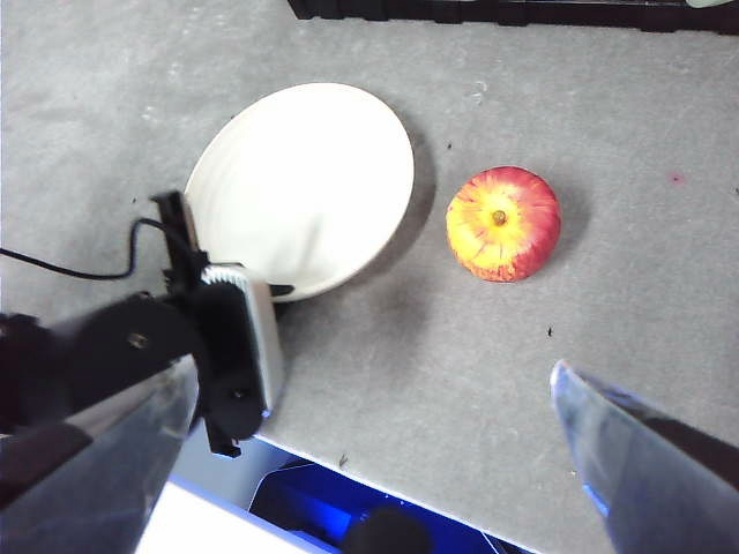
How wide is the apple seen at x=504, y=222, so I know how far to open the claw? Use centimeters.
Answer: Roughly 6.6 cm.
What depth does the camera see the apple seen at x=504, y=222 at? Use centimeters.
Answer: The depth is 31.3 cm.
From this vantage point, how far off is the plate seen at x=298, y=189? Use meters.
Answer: It's about 0.442 m away.
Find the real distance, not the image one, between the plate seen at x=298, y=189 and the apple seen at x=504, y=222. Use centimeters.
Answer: Somewhere around 19.7 cm.
